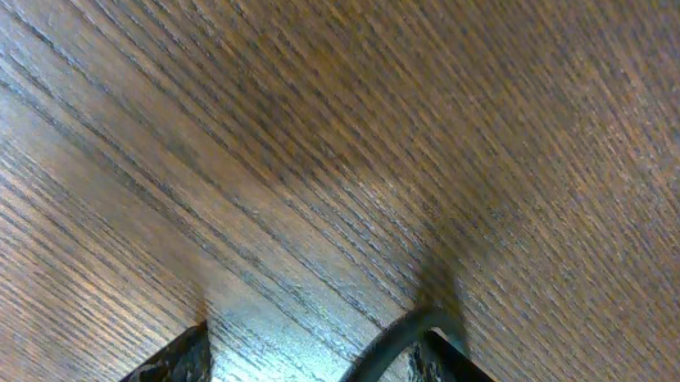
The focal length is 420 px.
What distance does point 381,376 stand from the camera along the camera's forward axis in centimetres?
10.3

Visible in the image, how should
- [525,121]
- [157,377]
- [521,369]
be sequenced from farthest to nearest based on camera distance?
1. [521,369]
2. [525,121]
3. [157,377]

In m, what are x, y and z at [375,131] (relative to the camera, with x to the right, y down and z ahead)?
(0.007, -0.012, 0.084)

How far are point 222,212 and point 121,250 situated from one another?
0.024 metres

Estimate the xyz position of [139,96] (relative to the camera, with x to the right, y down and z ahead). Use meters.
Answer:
(-0.038, -0.018, 0.077)

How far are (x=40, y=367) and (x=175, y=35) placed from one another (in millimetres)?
83

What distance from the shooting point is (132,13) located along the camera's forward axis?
0.237 feet

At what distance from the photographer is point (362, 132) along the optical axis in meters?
0.084

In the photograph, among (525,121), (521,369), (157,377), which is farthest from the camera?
(521,369)

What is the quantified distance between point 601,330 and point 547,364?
0.016 m

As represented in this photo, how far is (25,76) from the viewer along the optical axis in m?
0.073

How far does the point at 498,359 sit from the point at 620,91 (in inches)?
2.67

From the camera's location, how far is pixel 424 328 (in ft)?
0.327

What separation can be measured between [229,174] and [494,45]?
5.7cm

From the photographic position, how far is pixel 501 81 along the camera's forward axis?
0.084m

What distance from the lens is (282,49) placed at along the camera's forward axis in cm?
7.7

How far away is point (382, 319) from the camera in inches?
3.87

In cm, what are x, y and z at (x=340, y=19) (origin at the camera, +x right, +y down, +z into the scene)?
(0.0, -3.1, 7.7)

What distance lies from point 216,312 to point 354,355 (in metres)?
0.035

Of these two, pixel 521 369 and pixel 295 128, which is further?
pixel 521 369

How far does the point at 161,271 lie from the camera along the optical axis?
8.8 cm

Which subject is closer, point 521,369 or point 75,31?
point 75,31
